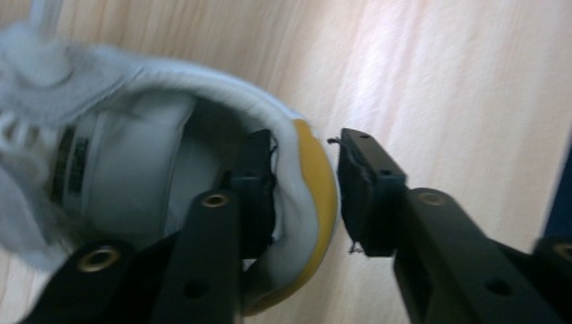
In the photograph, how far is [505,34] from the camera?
0.133m

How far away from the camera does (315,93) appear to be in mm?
131

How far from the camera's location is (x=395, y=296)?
138 mm

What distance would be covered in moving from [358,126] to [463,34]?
64 mm

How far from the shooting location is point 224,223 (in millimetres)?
68

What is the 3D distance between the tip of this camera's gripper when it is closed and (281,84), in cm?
3.8

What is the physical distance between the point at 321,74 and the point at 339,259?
0.085 m

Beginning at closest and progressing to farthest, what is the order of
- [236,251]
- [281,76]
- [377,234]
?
1. [236,251]
2. [377,234]
3. [281,76]

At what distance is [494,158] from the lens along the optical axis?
13.6 cm

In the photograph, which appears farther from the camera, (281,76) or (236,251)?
(281,76)

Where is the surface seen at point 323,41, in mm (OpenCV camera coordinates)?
(16, -54, 130)

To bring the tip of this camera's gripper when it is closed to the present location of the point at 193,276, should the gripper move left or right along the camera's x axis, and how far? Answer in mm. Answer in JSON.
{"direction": "left", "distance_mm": 22}

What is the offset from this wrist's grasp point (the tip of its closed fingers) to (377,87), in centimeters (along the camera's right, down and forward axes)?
(3.6, -2.9, 2.4)

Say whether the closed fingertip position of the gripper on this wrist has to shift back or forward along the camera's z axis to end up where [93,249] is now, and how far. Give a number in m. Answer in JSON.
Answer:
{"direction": "back", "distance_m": 0.046}

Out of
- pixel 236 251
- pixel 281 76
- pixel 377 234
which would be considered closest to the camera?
pixel 236 251

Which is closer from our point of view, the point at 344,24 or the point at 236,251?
the point at 236,251

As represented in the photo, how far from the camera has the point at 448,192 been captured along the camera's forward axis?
13.6 cm

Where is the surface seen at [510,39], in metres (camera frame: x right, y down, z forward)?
(0.103, -0.056, 0.133)

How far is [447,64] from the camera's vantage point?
0.133 m

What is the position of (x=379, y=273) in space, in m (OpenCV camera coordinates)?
(0.044, 0.052, 0.138)

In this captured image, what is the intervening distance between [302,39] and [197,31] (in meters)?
0.046

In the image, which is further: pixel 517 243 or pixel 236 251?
pixel 517 243

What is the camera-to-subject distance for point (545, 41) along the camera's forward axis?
134 mm

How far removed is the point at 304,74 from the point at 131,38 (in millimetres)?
77

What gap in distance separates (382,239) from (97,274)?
7.0cm

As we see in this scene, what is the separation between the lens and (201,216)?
0.230 ft

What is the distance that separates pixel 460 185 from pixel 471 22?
2.94 inches
